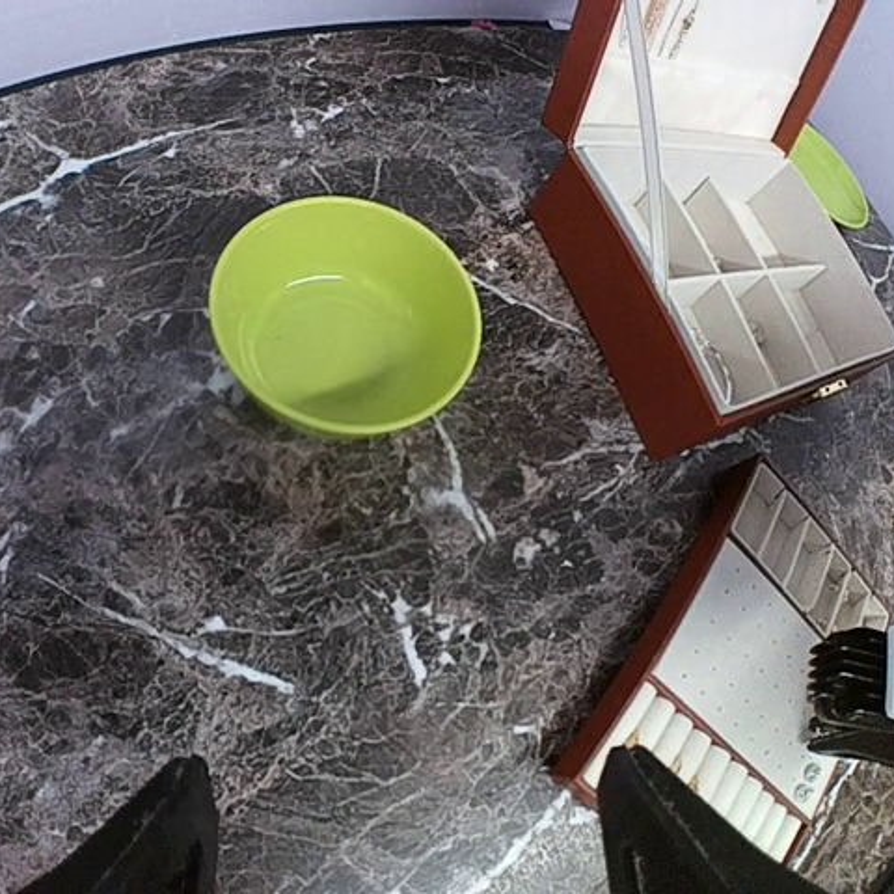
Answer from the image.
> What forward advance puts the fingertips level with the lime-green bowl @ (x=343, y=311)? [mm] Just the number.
237
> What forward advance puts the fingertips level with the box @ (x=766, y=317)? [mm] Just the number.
313
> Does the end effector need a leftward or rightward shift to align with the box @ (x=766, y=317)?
right
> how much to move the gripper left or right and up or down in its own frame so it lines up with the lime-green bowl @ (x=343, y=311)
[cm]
left 2.9; up 2.5
